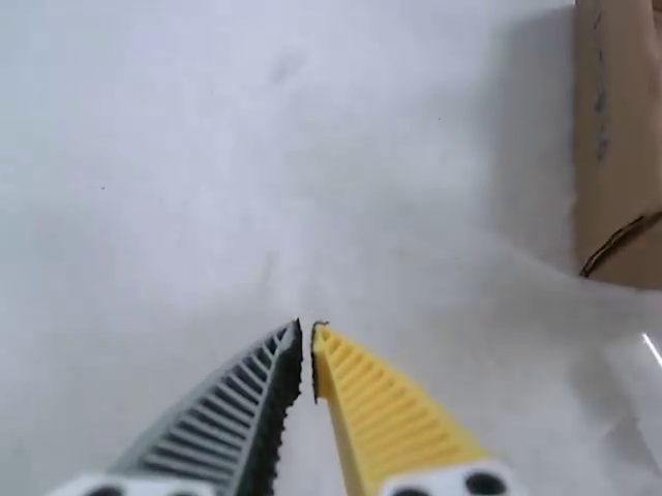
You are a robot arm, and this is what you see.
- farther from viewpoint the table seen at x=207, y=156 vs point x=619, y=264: The table seen at x=207, y=156
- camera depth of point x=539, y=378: 16 centimetres
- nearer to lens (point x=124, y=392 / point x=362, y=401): Point x=362, y=401
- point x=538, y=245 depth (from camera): 18 centimetres
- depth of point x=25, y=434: 16 centimetres
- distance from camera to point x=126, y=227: 19 centimetres
